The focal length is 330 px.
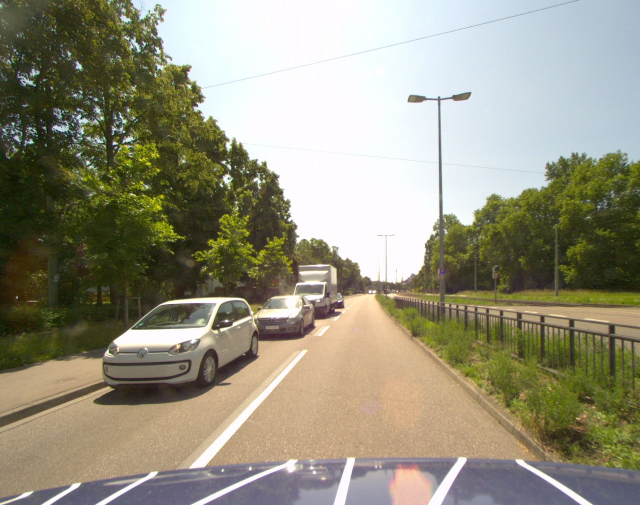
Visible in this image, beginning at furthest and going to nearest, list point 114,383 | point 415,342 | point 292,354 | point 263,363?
point 415,342, point 292,354, point 263,363, point 114,383

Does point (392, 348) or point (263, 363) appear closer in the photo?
point (263, 363)

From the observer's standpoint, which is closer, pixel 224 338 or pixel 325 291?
pixel 224 338

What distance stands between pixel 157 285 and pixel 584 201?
65.5 metres

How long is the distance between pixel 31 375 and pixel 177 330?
2797mm

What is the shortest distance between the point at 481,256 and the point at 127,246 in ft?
233

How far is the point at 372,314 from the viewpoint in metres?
21.3

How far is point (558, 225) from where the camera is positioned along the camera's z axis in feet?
179

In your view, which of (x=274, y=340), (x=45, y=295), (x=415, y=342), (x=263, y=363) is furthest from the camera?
(x=45, y=295)

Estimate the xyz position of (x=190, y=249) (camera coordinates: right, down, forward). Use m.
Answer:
(-9.63, -0.08, 26.31)

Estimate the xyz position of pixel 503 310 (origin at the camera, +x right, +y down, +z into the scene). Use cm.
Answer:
(1359, 425, 2273)

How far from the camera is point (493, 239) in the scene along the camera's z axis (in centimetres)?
6571

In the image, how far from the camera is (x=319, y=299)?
18603mm

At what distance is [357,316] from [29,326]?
49.5 ft

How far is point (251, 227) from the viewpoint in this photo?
41344 millimetres

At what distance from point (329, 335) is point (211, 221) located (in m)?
19.6

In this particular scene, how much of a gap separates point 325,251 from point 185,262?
44.4 metres

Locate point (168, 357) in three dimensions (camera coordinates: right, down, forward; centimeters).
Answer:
(-227, 161, 508)

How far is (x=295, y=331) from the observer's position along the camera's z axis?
35.6ft

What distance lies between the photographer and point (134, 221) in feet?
38.8

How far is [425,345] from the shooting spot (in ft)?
26.2

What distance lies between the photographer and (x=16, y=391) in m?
5.66

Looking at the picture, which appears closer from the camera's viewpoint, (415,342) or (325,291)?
(415,342)
